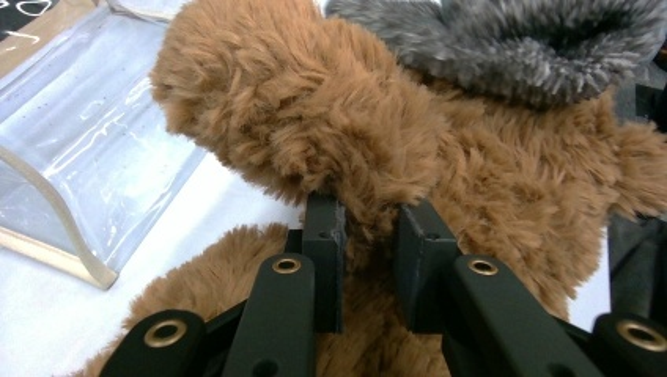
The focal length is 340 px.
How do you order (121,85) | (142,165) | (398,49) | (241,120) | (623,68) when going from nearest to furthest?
(241,120), (623,68), (398,49), (142,165), (121,85)

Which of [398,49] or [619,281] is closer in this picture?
[398,49]

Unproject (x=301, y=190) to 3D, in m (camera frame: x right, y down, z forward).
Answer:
(-0.010, 0.001, 0.100)

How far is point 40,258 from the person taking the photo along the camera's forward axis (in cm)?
21.6

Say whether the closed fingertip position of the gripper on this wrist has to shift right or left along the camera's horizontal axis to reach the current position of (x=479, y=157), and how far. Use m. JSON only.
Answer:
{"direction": "right", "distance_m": 0.046}

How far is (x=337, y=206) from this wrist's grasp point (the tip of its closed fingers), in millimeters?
23

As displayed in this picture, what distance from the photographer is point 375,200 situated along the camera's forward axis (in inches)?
3.71

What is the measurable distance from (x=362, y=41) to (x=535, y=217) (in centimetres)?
8.8

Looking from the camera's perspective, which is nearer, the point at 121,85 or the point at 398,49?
the point at 398,49

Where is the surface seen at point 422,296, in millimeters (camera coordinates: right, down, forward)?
(20, 24, 78)

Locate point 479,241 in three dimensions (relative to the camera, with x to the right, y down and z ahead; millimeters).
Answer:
(49, 18, 114)

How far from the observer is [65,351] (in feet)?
0.63

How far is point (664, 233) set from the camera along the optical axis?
0.34m

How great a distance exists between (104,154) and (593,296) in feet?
1.16

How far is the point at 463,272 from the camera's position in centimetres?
6.8

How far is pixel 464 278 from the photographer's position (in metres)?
0.07

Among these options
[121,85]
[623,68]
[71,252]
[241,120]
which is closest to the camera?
[241,120]

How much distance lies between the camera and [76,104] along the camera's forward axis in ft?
0.95

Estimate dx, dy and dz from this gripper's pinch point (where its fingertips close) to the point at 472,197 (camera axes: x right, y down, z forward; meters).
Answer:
(0.041, -0.004, 0.010)

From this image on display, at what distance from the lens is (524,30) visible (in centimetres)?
14.9

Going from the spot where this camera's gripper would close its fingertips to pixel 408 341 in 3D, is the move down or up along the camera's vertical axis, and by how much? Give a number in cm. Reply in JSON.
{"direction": "down", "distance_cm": 3.5}

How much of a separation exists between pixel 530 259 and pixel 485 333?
76 millimetres

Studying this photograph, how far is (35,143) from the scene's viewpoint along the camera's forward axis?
10.50 inches

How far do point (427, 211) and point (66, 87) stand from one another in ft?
1.14

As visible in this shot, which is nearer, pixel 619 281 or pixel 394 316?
pixel 394 316

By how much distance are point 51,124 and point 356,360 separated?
1.035 ft

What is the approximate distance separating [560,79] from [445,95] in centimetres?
4.2
